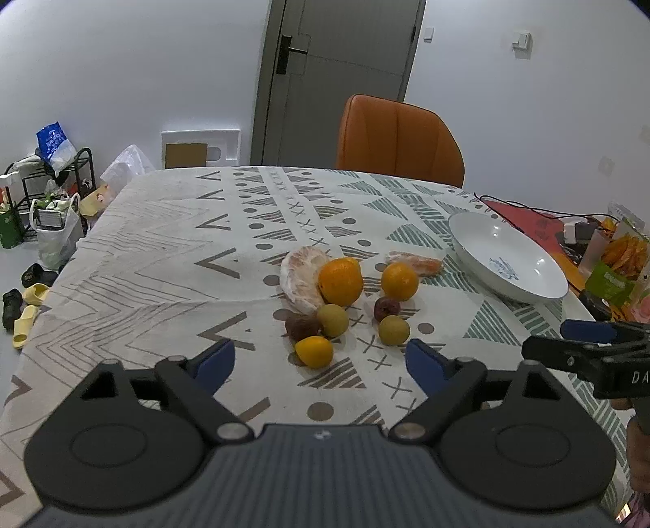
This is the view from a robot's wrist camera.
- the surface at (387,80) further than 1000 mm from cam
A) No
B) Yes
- B) Yes
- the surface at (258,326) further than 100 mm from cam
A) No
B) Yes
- B) Yes
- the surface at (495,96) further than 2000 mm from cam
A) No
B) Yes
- A) No
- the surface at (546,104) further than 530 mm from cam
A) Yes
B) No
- A) Yes
